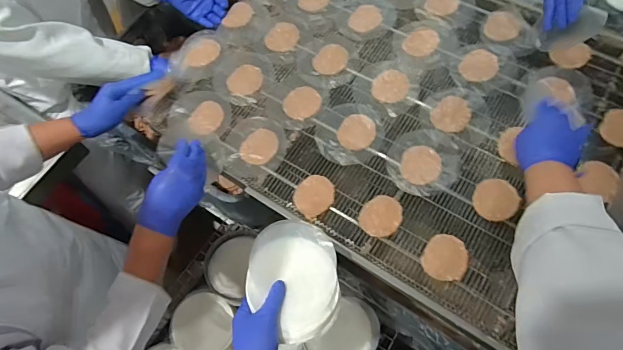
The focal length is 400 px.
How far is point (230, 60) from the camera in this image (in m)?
0.809

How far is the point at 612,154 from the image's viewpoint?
2.223 ft

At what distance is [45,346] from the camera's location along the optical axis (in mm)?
532

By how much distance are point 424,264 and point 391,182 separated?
14.6 centimetres

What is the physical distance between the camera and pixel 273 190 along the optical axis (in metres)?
0.708

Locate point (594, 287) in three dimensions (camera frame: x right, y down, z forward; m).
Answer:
(0.247, 0.098, 0.347)

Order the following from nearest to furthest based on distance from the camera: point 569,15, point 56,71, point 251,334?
point 251,334 < point 569,15 < point 56,71

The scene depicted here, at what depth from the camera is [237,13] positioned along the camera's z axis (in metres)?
0.862

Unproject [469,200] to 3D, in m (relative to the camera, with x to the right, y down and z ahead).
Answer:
(0.258, 0.041, 0.651)

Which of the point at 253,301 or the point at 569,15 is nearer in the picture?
the point at 253,301

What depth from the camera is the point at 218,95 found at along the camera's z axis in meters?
0.773

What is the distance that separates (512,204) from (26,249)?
70.5 centimetres

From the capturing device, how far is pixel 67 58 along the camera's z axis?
0.791 meters

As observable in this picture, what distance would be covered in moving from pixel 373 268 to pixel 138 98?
0.539 m

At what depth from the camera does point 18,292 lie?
49.2cm

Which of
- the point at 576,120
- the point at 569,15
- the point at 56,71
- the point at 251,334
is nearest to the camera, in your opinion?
the point at 251,334

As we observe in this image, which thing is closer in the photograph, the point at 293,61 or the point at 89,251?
the point at 89,251

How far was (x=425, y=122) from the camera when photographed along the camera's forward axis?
0.716m

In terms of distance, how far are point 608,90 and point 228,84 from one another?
2.311 ft

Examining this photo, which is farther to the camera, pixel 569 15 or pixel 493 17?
pixel 493 17

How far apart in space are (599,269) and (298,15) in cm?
70.5

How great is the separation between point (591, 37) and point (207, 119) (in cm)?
71.4

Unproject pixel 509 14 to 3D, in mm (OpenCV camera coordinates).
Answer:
(394, -320, 793)
